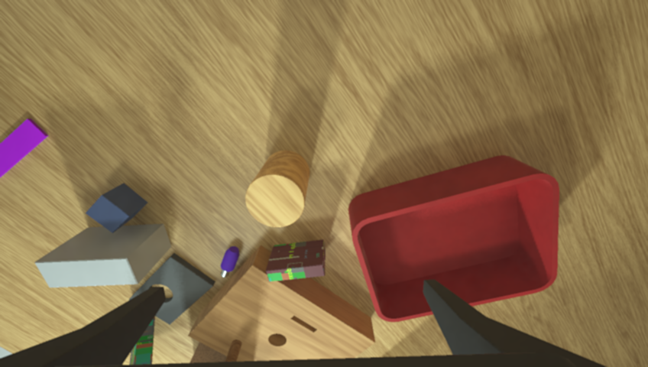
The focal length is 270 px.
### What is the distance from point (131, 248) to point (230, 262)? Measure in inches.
4 inches

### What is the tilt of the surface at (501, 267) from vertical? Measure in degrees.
0 degrees

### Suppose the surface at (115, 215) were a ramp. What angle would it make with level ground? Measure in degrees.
0 degrees

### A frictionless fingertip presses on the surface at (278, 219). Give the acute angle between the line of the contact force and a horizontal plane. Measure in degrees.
90 degrees

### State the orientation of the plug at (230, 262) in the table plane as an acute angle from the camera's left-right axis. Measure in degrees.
66 degrees

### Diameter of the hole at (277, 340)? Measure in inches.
1 inch

